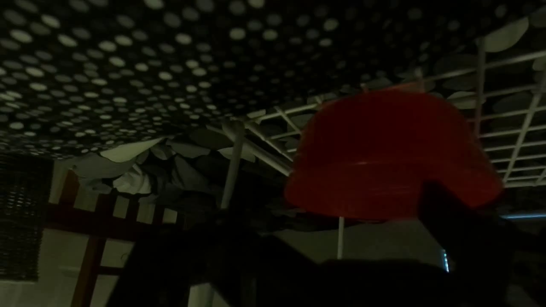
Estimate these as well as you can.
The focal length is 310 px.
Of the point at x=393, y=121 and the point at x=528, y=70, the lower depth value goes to the point at x=393, y=121.
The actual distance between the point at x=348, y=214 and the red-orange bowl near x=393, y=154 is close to 10.8 centimeters.
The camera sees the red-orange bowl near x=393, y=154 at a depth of 11.2 centimeters.
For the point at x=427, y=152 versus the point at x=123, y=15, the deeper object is the point at x=427, y=152.
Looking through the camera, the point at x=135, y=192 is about 62.7 centimeters away.
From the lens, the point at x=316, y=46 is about 10.4 centimeters away.
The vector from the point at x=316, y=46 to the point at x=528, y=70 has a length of 11.1 centimeters.
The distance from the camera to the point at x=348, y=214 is 21.2 centimeters.
